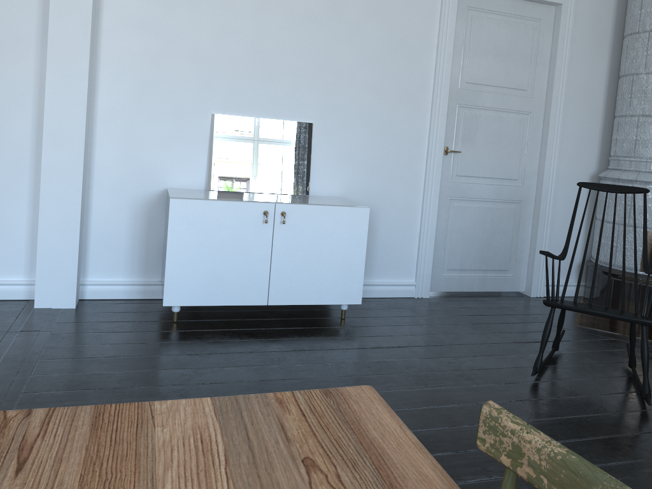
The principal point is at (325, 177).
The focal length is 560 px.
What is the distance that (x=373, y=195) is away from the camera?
4.09 metres

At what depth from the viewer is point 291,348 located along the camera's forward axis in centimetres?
300

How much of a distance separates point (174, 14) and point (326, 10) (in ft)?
3.33

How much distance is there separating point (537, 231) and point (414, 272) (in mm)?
1109

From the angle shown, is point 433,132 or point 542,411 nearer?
point 542,411

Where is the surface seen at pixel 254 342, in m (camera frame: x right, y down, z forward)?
(-0.39, 0.90, 3.05)

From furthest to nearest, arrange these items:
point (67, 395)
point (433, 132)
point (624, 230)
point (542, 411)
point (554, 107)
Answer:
point (554, 107) > point (433, 132) > point (624, 230) > point (542, 411) > point (67, 395)

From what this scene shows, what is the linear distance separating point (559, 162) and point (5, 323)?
13.3 ft

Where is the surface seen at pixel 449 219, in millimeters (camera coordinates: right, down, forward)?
(964, 330, 4367)

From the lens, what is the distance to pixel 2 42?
3.30 metres

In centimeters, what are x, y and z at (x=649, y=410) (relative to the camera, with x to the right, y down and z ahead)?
(151, 108, 261)

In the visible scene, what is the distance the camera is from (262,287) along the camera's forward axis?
3320 millimetres

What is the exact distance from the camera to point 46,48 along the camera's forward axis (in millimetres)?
3372

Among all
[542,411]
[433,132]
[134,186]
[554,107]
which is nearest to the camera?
[542,411]

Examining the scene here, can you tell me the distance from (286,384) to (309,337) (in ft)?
2.09

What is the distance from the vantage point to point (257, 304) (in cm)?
332

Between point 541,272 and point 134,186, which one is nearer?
point 134,186

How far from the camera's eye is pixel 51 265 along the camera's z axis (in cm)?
330

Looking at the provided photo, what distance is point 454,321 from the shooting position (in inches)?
147

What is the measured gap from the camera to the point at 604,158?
469 centimetres

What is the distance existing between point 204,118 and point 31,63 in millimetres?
1061

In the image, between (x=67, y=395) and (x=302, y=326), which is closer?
(x=67, y=395)

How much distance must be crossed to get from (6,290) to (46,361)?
104cm
